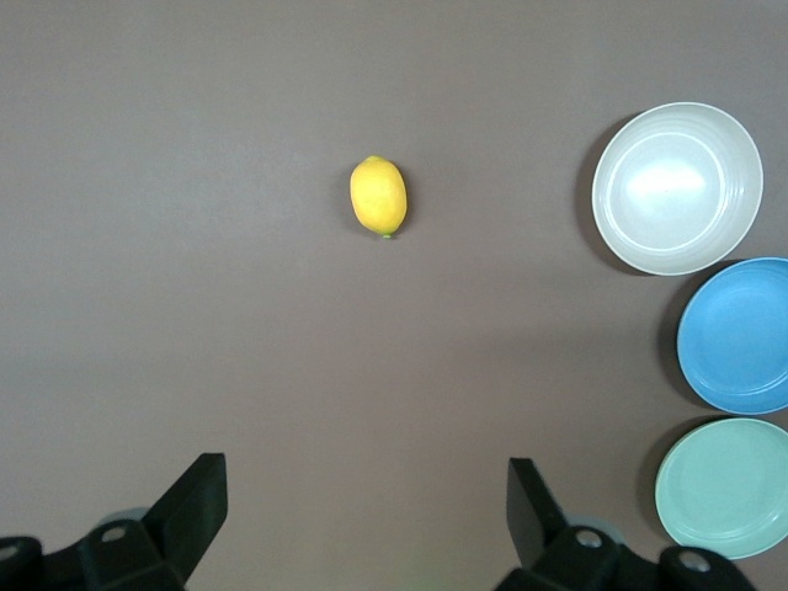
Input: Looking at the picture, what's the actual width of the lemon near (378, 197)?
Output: 6.0 centimetres
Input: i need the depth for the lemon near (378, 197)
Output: 52.3 centimetres
